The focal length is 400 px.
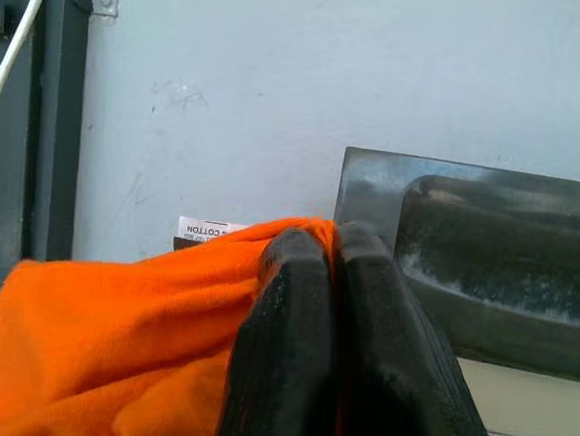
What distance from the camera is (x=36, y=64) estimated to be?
21.21 inches

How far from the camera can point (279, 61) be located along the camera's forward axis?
568mm

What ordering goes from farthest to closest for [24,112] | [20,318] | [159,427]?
[24,112] > [20,318] > [159,427]

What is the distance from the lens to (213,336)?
0.094 metres

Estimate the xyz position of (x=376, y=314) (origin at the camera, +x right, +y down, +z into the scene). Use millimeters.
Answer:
(13, 15, 63)

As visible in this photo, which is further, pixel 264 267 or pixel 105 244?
pixel 105 244

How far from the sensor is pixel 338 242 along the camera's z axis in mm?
88

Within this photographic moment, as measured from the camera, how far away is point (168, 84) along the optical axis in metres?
0.592

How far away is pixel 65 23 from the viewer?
1.783 ft

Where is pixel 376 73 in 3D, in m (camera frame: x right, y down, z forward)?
(0.119, -0.199, 0.552)

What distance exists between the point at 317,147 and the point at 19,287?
500 millimetres

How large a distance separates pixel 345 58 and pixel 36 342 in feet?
1.784

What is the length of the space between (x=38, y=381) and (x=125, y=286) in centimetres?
2.6

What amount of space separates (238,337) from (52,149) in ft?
2.000

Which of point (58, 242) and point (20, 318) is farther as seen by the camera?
point (58, 242)

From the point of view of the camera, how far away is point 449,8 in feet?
1.729

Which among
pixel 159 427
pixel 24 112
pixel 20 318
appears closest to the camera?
pixel 159 427

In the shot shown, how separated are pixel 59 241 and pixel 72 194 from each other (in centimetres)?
7.4

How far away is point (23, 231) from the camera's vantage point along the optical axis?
22.59 inches

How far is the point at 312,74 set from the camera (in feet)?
1.853

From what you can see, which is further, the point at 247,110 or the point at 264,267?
the point at 247,110

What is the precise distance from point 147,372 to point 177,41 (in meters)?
0.586

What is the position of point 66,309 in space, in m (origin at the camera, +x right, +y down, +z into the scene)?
(-0.053, 0.022, 0.095)
